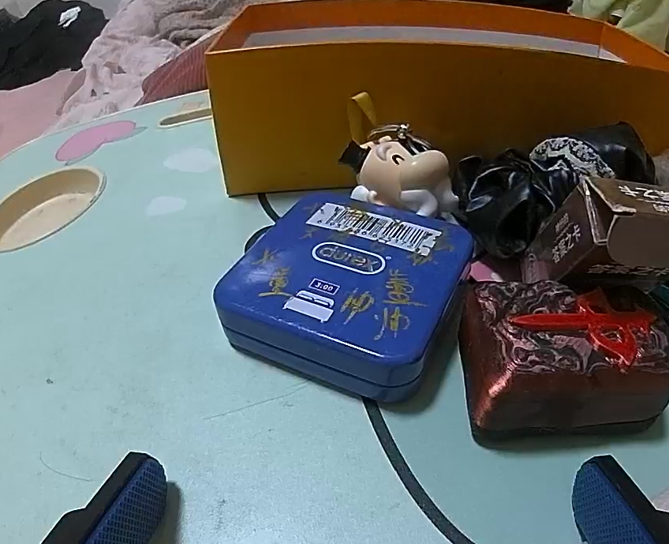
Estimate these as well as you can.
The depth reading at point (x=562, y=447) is 11.2 cm.
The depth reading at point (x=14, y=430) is 12.2 cm.
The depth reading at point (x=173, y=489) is 10.9 cm.
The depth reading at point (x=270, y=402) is 12.9 cm.
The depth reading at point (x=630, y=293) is 11.7 cm.
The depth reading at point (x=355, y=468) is 11.3 cm.
